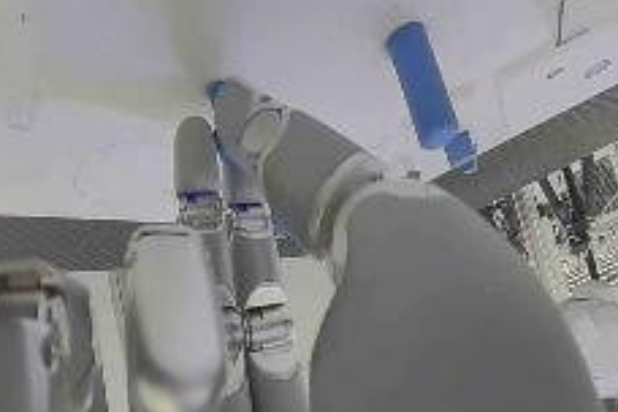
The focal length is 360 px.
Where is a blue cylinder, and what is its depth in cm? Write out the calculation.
Pixel: (407, 47)
Edge pixels: (403, 28), (443, 146)
Size in pixels = √((443 - 403)² + (146 - 28)²) = 125 px
Physical size ≈ 4.2 cm
Depth = focal length × physical size / size in pixels = 360 × 4.2 / 125 = 12.1 cm
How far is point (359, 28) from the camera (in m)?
0.14
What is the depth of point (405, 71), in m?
0.13
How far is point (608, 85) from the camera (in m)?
0.27
